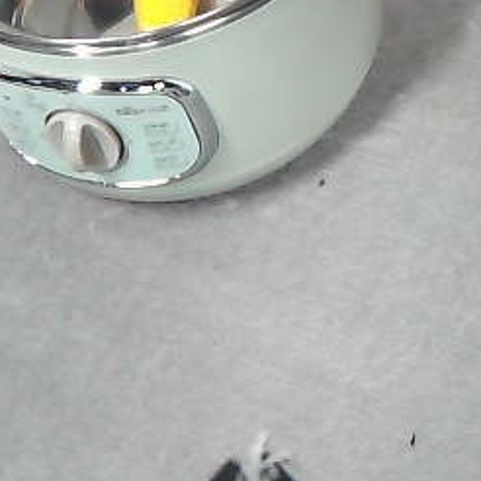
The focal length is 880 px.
In reality, the knob at pixel (90, 145) is 1.5 inches wide.
The depth of the pot is 16.8 inches.
